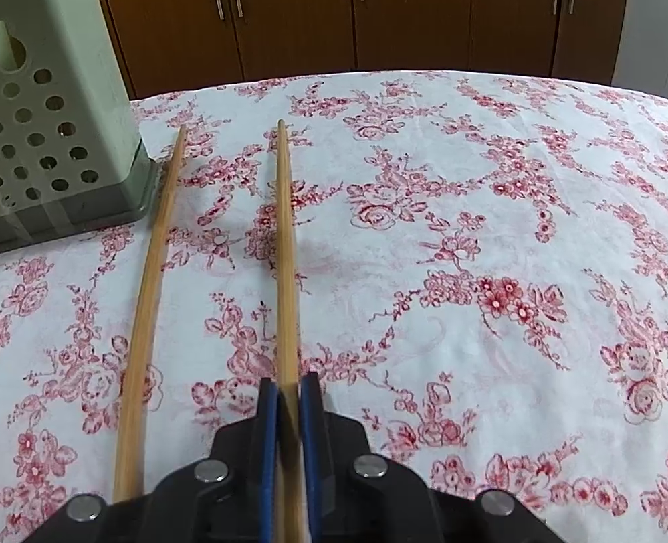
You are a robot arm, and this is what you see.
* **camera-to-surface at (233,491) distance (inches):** 2.8
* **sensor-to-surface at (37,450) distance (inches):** 4.3
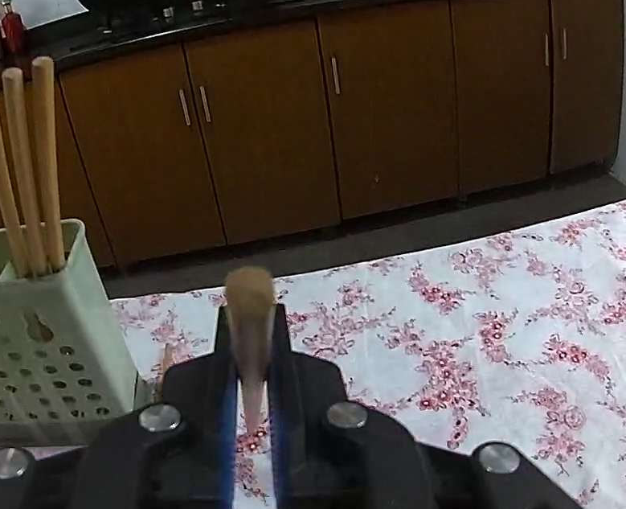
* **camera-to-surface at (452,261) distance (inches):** 17.5
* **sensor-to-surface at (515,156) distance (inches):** 63.4
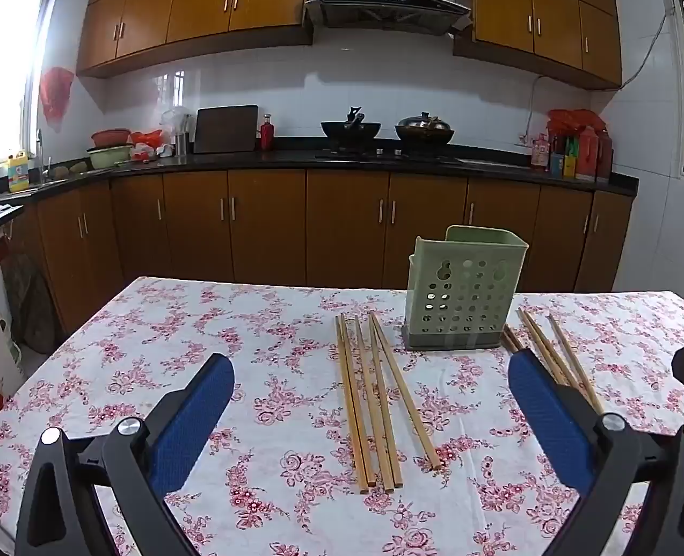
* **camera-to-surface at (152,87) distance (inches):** 70.0
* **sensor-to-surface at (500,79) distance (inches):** 66.8
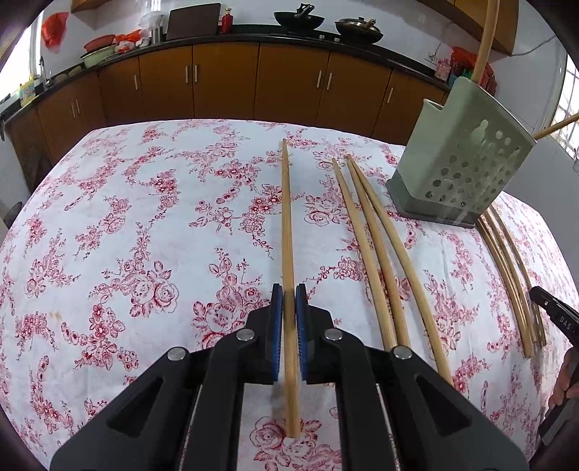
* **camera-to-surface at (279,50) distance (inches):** 34.9
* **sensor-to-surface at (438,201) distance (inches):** 7.2
